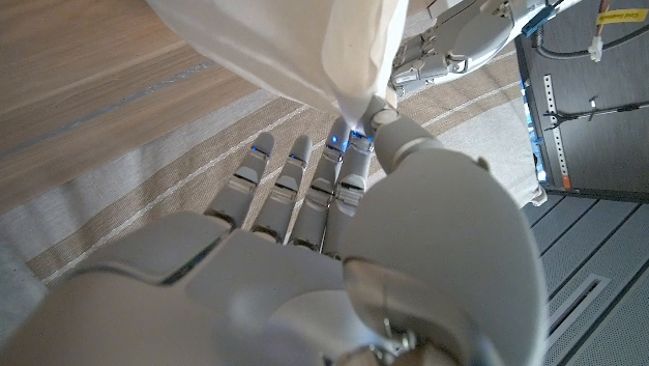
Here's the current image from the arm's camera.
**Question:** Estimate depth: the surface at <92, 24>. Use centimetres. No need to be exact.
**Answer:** 21

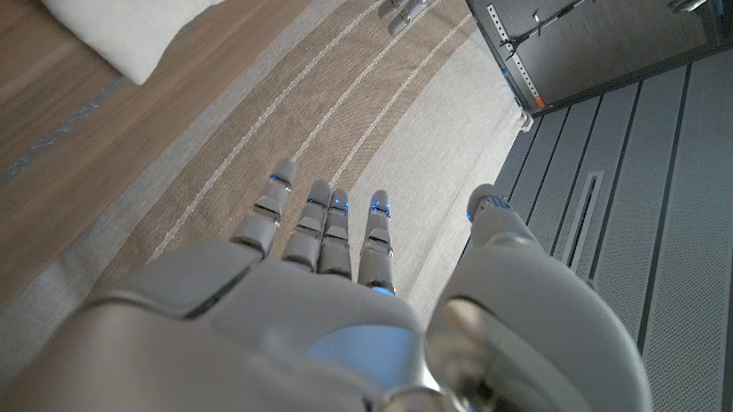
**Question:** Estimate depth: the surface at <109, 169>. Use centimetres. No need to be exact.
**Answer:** 39

